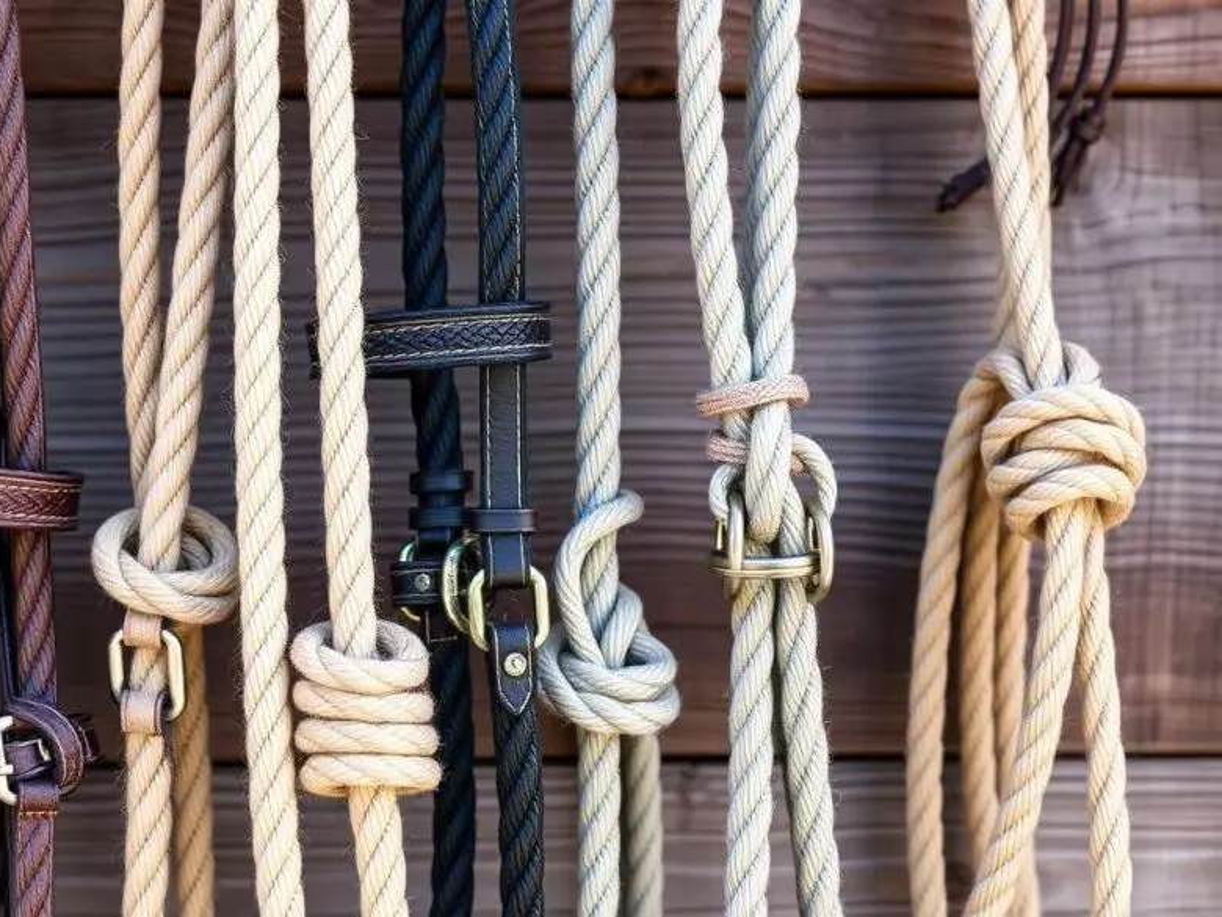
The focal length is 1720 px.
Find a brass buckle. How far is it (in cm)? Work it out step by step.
Location: (780, 565)
Endpoints: (715, 543), (834, 561)
Span in the image = √((834 - 715)² + (561 - 543)²) = 120 px
True span ≈ 4.8 cm
Depth = focal length · true span / span in the image = 1720 · 4.8 / 120 = 68.8 cm
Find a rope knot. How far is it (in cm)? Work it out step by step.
Location: (605, 638)
Endpoints: (589, 510), (618, 734)
Span in the image = √((618 - 589)² + (734 - 510)²) = 226 px
True span ≈ 9.1 cm
Depth = focal length · true span / span in the image = 1720 · 9.1 / 226 = 69.3 cm
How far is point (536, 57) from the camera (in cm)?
77.6
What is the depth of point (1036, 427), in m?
0.700
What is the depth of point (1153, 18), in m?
0.781
